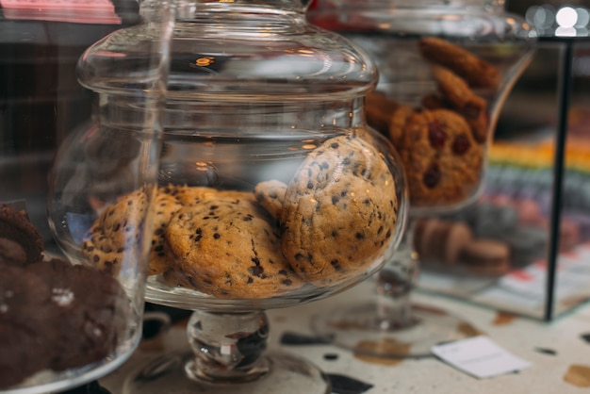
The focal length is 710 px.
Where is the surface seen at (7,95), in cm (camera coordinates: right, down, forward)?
(-17, -6, 41)

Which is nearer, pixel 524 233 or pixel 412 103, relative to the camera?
pixel 412 103

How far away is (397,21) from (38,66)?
0.44 metres

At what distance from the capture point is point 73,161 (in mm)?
457

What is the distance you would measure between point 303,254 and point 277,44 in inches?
6.0

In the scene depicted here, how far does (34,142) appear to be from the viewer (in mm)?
425

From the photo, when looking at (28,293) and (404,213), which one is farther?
(404,213)

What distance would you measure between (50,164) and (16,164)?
3cm

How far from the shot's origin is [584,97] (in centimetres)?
110

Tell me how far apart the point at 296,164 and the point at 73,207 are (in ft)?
0.50

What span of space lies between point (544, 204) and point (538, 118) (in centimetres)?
16

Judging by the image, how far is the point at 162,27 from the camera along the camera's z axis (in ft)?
1.42

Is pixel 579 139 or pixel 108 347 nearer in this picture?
pixel 108 347

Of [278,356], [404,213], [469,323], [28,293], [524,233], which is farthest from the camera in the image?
[524,233]

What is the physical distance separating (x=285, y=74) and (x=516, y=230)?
24.7 inches

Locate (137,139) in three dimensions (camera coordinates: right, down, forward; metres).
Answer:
(-0.10, -0.04, 0.44)

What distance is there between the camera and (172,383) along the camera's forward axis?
0.62 metres

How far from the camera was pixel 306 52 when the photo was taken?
52cm

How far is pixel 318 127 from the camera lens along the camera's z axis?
0.53 m

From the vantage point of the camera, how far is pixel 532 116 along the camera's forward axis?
1.09m

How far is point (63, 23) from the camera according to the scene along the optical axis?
0.44 meters

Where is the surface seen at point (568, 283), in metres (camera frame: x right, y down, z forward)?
(0.36, 0.11, 0.93)

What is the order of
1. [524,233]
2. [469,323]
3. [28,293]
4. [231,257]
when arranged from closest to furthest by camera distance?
1. [28,293]
2. [231,257]
3. [469,323]
4. [524,233]
